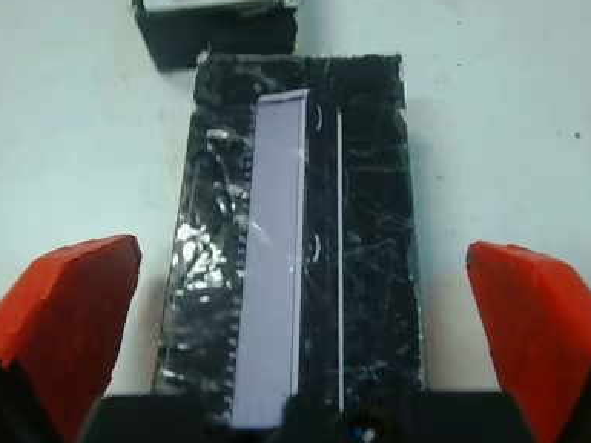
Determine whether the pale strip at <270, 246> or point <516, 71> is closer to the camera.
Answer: The pale strip at <270, 246>.
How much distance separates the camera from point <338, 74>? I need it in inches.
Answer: 5.0 inches.
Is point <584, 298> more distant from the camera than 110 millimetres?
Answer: No.
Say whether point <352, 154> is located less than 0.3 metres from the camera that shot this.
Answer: Yes.
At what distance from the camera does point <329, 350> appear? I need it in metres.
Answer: 0.092 metres.
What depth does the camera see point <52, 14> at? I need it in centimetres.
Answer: 18.6 centimetres.
